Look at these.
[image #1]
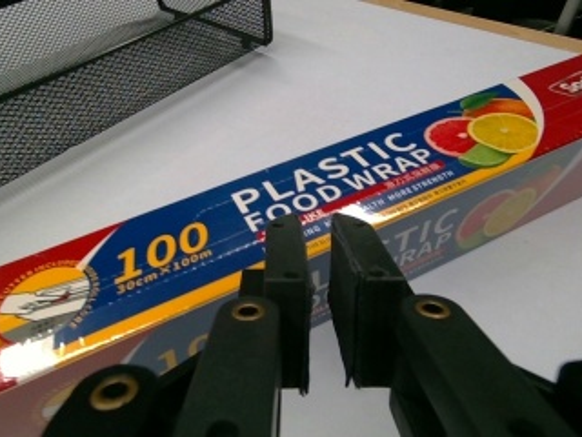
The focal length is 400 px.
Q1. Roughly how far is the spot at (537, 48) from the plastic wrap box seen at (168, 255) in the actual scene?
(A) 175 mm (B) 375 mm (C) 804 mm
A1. B

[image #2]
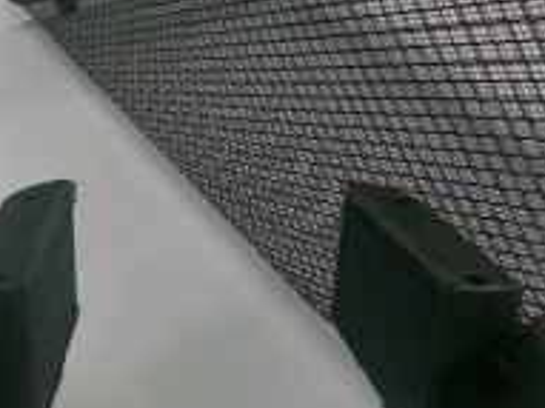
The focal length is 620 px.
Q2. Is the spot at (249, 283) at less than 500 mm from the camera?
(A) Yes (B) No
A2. A

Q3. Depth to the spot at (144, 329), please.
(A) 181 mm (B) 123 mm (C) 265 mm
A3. A

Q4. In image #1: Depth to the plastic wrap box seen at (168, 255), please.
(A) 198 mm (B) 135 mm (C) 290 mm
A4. B

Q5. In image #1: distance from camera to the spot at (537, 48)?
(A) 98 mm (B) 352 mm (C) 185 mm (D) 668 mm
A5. B

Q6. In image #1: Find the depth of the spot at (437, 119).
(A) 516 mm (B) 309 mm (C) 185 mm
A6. C

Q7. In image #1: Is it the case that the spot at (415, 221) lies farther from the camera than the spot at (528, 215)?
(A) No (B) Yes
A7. A

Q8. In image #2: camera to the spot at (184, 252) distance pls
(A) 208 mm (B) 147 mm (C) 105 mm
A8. A

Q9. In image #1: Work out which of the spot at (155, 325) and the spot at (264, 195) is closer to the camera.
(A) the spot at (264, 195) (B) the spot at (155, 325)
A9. B

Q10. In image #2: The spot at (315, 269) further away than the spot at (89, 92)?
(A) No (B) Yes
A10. A

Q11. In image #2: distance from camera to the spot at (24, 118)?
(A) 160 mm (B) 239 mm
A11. B

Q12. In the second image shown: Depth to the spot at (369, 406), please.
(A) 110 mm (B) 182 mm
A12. B

